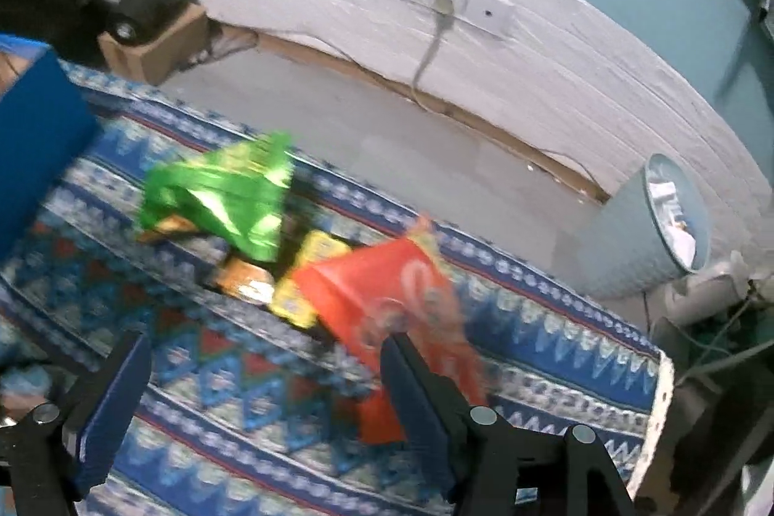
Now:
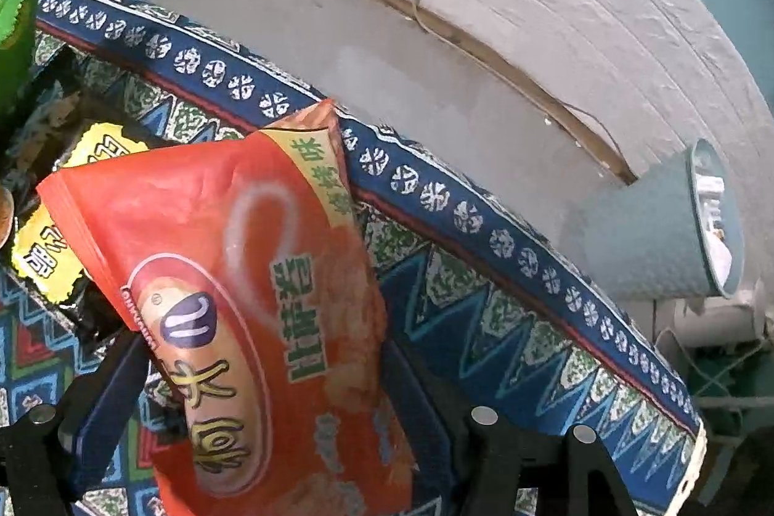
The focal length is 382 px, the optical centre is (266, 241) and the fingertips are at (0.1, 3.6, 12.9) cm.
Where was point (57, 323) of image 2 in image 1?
[276, 346]
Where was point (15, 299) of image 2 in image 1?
[242, 337]
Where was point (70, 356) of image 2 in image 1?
[286, 364]
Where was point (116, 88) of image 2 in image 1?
[298, 207]
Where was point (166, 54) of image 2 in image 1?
[326, 187]
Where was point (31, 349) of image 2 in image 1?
[258, 366]
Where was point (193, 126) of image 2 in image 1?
[348, 228]
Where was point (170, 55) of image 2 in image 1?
[329, 188]
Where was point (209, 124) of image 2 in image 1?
[356, 226]
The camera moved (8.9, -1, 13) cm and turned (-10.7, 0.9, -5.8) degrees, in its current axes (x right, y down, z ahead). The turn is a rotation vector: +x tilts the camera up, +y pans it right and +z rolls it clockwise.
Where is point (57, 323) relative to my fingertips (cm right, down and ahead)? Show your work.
In image 1: (276, 346)
Lens distortion: too large to triangulate
Depth: about 14.4 cm
Right of the camera: about -9.0 cm
Down from the camera: about 3.5 cm
From the fingertips = (right, down, depth) - fingertips = (-9.0, 3.5, 14.4) - (0.1, 3.6, 12.9) = (-9.1, -0.1, 1.5) cm
Would the fingertips close on that exact spot? no
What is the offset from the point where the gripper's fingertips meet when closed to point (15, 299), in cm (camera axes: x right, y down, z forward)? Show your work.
In image 1: (242, 337)
Lens distortion: too large to triangulate
Depth: about 14.5 cm
Right of the camera: about -11.4 cm
Down from the camera: about 2.7 cm
From the fingertips = (right, down, depth) - fingertips = (-11.4, 2.7, 14.5) - (0.1, 3.6, 12.9) = (-11.5, -0.9, 1.6) cm
Would the fingertips close on that exact spot? no
